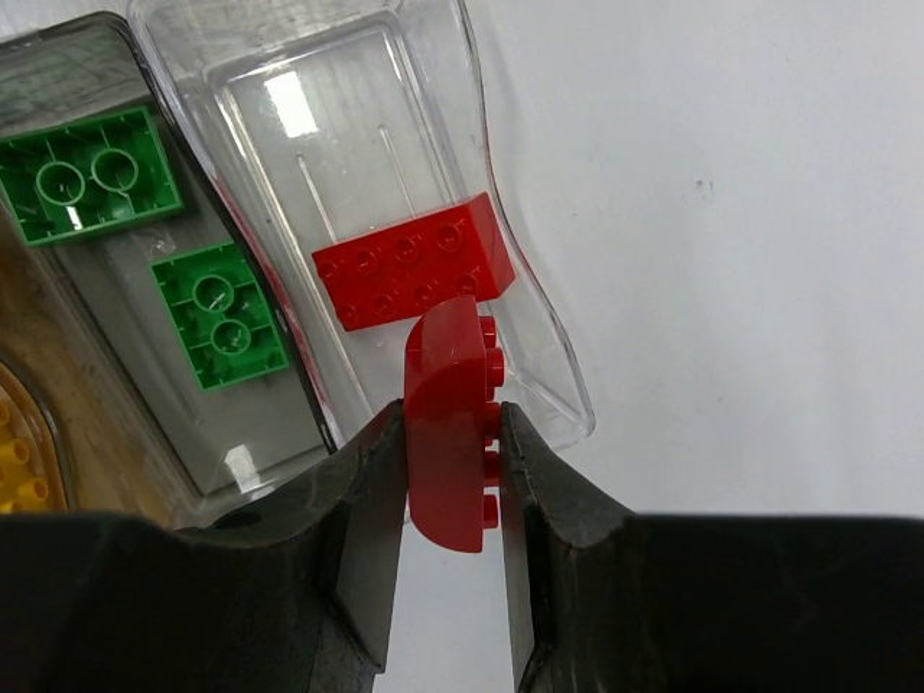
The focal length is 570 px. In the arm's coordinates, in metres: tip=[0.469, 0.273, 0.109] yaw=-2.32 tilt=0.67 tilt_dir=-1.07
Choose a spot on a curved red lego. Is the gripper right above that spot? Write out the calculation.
Curved red lego: at (446, 446)
Going straight down, the gripper lands at: (453, 414)
Error right in the image ~ -0.004 m
Error up in the image ~ -0.003 m
Image right, in the arm's axes = (cos(yaw), sin(yaw)) = (cos(-2.32), sin(-2.32)) = (-0.681, -0.732)
Image up, in the arm's axes = (-sin(yaw), cos(yaw)) = (0.732, -0.681)
Move = error right * image right + error up * image up = -0.004 * (-0.681, -0.732) + (-0.003) * (0.732, -0.681) = (0.001, 0.005) m
New position = tip + move = (0.469, 0.273) + (0.001, 0.005) = (0.470, 0.278) m
Distance to move = sqrt(0.001**2 + 0.005**2) = 0.005 m
Lined up (within 0.02 m)? 0.005 < 0.02, so yes
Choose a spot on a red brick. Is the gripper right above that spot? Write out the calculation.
Red brick: at (412, 264)
Going straight down, the gripper lands at: (453, 414)
Error right in the image ~ -0.003 m
Error up in the image ~ 0.034 m
Image right, in the arm's axes = (cos(yaw), sin(yaw)) = (cos(-2.32), sin(-2.32)) = (-0.681, -0.732)
Image up, in the arm's axes = (-sin(yaw), cos(yaw)) = (0.732, -0.681)
Move = error right * image right + error up * image up = -0.003 * (-0.681, -0.732) + 0.034 * (0.732, -0.681) = (0.027, -0.021) m
New position = tip + move = (0.469, 0.273) + (0.027, -0.021) = (0.496, 0.252) m
Distance to move = sqrt(0.027**2 + (-0.021)**2) = 0.034 m
Lined up (within 0.02 m)? 0.034 >= 0.02, so no
